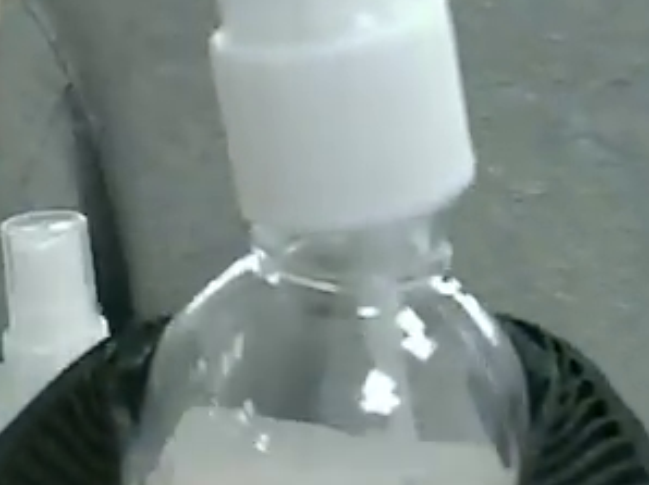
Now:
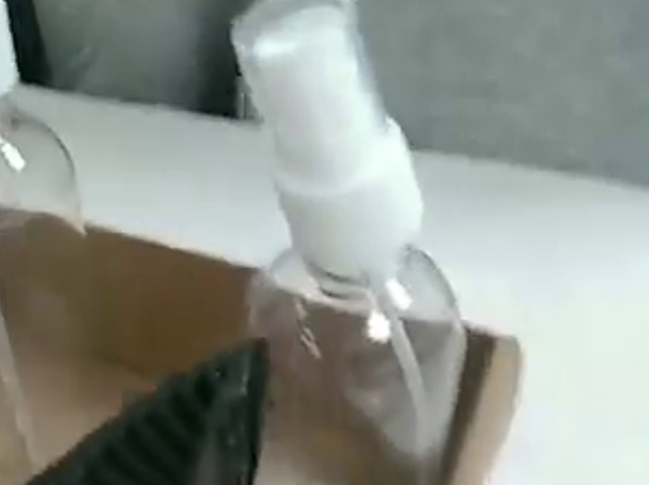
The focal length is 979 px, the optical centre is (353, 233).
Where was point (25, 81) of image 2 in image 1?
hidden
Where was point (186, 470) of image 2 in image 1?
on the gripper
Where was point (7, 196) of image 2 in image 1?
out of view
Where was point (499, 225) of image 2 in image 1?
out of view
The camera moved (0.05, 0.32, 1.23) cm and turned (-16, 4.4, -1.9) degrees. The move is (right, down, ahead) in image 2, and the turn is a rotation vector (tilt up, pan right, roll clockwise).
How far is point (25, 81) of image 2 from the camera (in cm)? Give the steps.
Match in image 1: hidden, so can't triangulate
Depth by eye ≈ 43.7 cm
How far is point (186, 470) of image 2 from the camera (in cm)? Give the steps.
Match in image 1: it moves with the camera, so can't triangulate
Depth by eye ≈ 10.4 cm
